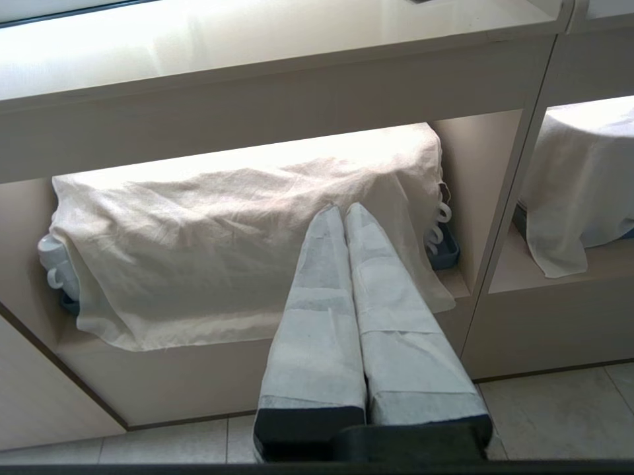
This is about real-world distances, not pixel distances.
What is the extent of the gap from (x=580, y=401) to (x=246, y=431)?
0.840 meters

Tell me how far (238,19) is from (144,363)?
0.663 meters

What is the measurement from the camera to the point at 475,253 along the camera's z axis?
30.57 inches

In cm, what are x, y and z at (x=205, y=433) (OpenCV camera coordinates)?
(-28.8, 50.4, 107.9)

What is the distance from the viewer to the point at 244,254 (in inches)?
31.15

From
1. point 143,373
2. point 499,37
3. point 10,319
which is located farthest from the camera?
point 143,373

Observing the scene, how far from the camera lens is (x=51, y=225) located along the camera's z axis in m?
0.762

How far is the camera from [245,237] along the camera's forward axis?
780 mm

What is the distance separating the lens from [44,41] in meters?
0.570

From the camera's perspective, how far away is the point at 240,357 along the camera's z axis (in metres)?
0.869

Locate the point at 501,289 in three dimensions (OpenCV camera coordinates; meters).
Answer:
(0.353, 0.100, 0.829)

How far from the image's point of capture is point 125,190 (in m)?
0.802

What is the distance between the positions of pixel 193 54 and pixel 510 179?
0.462 metres

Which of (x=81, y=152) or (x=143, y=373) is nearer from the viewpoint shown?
(x=81, y=152)

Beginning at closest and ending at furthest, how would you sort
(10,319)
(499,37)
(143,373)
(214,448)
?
(499,37) → (10,319) → (143,373) → (214,448)

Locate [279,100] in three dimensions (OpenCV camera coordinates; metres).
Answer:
(-0.043, -0.155, 0.487)

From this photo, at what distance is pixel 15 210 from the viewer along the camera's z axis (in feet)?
2.372

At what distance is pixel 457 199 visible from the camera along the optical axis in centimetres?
81.5

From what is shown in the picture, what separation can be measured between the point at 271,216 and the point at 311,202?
0.248ft

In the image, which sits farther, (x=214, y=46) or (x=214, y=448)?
(x=214, y=448)

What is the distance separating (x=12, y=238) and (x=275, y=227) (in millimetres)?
451

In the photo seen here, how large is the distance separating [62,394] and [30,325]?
9.16 inches

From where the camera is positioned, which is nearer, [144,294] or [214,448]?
[144,294]
